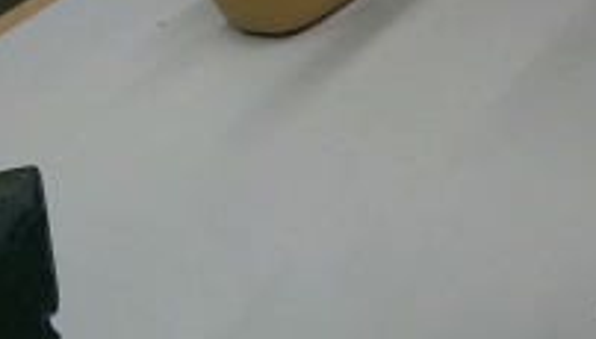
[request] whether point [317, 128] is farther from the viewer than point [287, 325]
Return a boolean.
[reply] true
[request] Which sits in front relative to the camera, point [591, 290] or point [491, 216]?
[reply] point [591, 290]
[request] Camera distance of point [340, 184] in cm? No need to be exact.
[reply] approximately 22 cm
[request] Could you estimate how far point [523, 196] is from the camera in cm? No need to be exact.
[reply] approximately 19 cm
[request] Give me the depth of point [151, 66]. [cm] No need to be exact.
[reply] approximately 33 cm
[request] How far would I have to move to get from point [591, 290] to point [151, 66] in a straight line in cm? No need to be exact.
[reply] approximately 24 cm
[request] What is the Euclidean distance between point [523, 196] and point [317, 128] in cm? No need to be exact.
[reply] approximately 8 cm
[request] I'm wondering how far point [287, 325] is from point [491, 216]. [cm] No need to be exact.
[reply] approximately 7 cm
